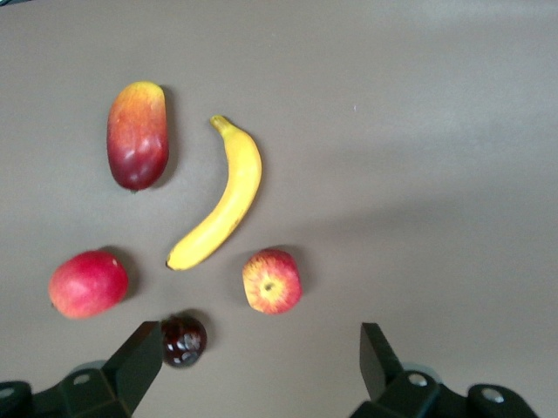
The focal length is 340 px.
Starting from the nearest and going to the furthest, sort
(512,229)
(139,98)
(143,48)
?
(139,98) → (143,48) → (512,229)

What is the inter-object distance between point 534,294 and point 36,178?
25.52 inches

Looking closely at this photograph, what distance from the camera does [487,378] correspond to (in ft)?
1.467

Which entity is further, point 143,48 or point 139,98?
point 143,48

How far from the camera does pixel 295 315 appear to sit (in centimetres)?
43.7

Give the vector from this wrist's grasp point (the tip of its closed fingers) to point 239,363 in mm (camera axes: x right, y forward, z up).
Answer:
(-46, 280, -137)

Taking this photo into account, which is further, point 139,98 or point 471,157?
point 471,157

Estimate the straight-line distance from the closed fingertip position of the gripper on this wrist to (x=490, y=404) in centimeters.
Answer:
10.0

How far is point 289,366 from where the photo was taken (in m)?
0.445

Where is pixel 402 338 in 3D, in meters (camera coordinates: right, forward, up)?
(0.158, 0.441, -0.165)

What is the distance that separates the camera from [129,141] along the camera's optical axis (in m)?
0.355

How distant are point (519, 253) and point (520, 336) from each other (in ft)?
0.367

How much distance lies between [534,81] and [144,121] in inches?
18.00

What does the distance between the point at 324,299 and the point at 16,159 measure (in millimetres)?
421

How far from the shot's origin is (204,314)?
0.437 m

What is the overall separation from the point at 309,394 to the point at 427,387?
39.8cm

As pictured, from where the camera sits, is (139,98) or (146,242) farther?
(146,242)

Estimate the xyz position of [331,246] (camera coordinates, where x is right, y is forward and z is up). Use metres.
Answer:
(0.063, 0.426, -0.042)

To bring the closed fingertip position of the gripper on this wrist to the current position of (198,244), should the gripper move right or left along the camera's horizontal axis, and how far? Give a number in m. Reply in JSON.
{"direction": "left", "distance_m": 0.085}

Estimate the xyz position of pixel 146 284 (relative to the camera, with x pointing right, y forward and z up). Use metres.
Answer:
(-0.173, 0.431, -0.092)

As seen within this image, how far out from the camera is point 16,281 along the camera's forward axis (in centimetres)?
42.9

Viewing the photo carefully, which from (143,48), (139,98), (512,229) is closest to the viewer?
(139,98)

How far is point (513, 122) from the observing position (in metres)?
0.409

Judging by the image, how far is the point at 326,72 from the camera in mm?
402

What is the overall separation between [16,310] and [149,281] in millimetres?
179

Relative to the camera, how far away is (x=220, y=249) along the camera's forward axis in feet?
1.400

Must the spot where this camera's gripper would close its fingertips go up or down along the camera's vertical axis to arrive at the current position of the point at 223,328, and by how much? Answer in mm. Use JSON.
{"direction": "down", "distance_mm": 89}
